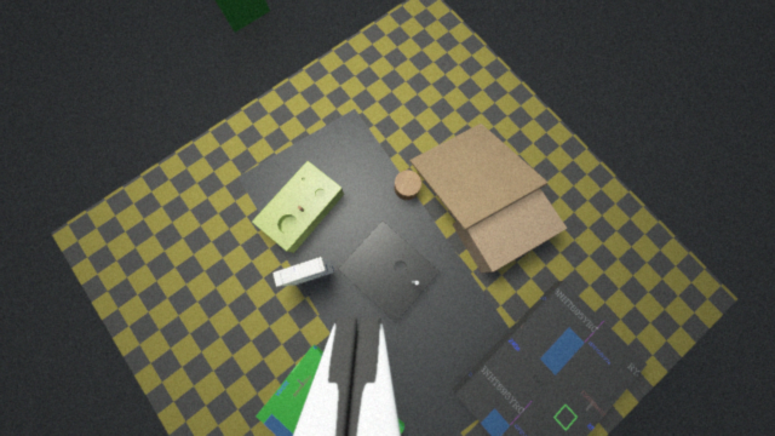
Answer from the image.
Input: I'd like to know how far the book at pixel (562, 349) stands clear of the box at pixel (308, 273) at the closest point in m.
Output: Around 0.252 m
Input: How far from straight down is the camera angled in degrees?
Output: Around 12°
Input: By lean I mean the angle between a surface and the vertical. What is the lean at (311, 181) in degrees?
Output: Around 89°
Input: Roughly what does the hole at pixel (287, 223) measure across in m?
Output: Around 0.031 m
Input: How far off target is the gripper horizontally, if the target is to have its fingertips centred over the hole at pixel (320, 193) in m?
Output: Around 0.175 m
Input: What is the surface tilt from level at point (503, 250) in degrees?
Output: Around 0°
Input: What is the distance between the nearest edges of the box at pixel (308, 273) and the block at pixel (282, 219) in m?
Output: Around 0.032 m
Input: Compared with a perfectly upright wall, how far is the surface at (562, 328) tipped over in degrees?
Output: Around 90°
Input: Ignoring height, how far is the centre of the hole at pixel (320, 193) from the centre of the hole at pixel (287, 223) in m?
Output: Around 0.068 m
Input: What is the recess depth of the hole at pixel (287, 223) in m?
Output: Around 0.017 m
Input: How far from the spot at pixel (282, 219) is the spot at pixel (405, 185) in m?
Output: Around 0.202 m
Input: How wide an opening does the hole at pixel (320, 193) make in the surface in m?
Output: Around 0.017 m
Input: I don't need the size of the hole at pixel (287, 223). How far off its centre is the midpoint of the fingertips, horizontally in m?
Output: Around 0.172 m
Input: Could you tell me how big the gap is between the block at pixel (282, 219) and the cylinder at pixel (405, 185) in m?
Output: Around 0.085 m
